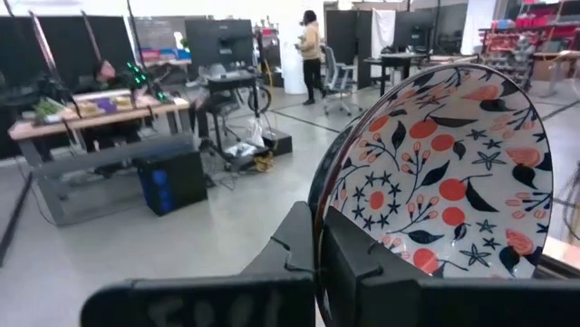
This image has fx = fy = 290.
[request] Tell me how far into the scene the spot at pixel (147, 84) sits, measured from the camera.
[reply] 9.7 feet
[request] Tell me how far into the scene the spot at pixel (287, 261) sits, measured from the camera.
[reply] 0.2 feet
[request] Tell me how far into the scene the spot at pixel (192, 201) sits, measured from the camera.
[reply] 9.2 feet
